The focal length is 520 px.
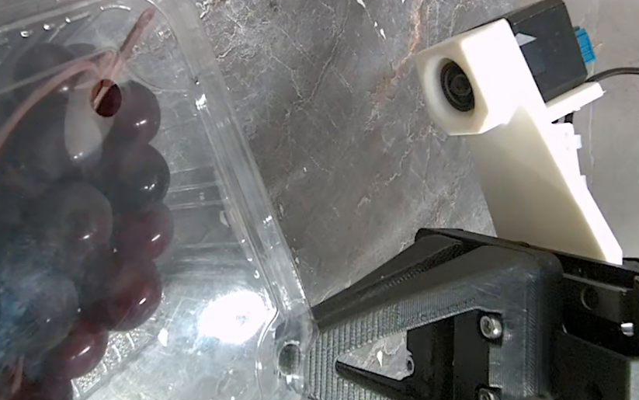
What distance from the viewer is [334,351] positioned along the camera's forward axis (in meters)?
0.156

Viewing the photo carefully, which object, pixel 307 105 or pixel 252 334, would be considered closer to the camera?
pixel 252 334

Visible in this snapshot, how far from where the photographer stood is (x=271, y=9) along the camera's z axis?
24.2 cm

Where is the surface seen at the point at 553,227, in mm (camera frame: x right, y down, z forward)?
(71, 7, 174)

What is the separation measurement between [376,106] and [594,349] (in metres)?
0.174

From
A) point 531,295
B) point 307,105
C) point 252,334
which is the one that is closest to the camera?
point 531,295

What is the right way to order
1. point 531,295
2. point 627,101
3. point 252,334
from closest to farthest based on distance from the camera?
1. point 531,295
2. point 252,334
3. point 627,101

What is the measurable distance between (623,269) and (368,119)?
15.9 cm

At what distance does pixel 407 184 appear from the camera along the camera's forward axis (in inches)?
12.64

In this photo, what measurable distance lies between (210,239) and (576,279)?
0.129 metres

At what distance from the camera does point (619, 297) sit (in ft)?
0.518

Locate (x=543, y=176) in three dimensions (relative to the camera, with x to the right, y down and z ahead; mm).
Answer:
(67, -8, 169)

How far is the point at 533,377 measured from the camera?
6.46 inches

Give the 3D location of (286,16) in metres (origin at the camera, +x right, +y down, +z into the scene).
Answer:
(-0.017, -0.085, 0.248)

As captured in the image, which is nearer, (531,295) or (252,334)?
(531,295)

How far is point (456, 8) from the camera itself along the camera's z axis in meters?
0.378

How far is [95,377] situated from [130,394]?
15 millimetres

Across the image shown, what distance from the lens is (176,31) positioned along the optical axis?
20.1cm

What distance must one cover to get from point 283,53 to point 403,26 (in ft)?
0.363

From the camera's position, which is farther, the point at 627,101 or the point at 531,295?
the point at 627,101

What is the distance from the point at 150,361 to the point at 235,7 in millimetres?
143

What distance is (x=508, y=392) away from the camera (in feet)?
0.538

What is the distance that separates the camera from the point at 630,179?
0.554m
